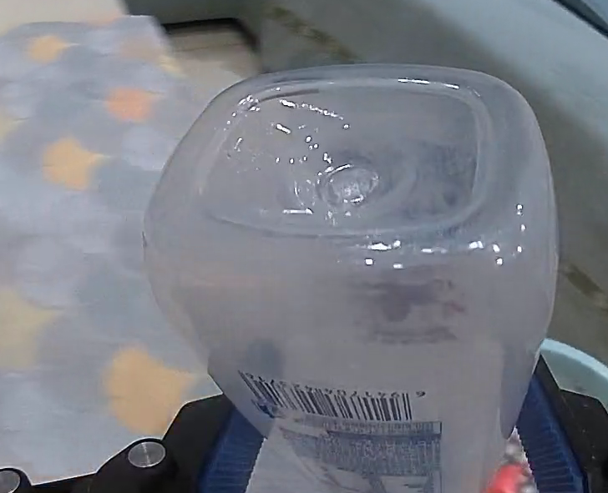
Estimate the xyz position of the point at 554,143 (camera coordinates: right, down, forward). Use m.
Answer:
(0.361, -0.151, 0.673)

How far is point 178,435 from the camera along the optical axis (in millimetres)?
89

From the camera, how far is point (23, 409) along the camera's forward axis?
0.238 m

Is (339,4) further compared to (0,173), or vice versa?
(339,4)

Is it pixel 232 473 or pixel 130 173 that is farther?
pixel 130 173

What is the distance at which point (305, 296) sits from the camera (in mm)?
65

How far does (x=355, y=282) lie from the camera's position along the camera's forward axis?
63 mm

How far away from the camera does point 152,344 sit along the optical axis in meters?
0.284

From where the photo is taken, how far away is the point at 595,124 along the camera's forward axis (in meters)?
0.632

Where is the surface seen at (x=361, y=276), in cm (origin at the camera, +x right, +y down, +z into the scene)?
(0.7, 0.4, 6.2)

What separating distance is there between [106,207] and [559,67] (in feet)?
2.268

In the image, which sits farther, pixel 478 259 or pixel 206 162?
pixel 206 162

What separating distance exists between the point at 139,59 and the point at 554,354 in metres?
0.498

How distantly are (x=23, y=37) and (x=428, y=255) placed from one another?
0.572 metres

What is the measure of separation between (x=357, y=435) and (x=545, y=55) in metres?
0.812

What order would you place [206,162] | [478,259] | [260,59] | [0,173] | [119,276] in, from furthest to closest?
1. [260,59]
2. [0,173]
3. [119,276]
4. [206,162]
5. [478,259]

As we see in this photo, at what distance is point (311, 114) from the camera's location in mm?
86

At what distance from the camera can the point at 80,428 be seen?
0.787 ft

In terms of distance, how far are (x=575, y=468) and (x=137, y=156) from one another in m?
0.377

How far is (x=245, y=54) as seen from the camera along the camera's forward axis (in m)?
1.341

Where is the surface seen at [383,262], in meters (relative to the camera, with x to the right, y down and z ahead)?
(0.010, 0.002, 0.061)

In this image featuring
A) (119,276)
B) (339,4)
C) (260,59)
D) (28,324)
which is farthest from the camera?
(260,59)

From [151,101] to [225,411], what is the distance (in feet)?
1.303
